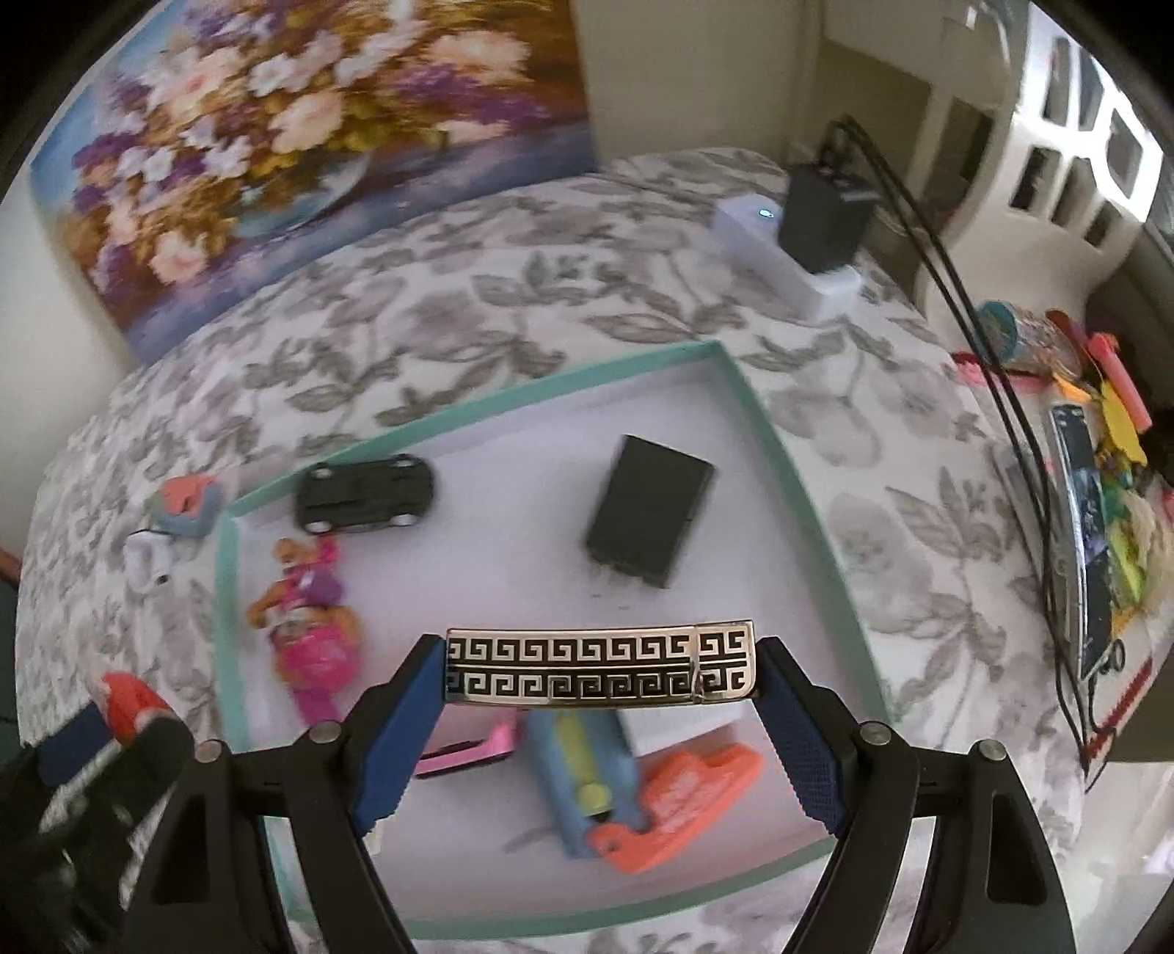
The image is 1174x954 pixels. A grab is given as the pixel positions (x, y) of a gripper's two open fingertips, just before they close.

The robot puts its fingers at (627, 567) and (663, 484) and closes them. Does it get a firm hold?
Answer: No

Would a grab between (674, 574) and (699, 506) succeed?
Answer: No

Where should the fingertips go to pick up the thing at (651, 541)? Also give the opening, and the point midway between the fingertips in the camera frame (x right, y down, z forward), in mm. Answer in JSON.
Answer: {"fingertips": [[582, 499], [713, 550]], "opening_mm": 62, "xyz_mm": [23, 3, 195]}

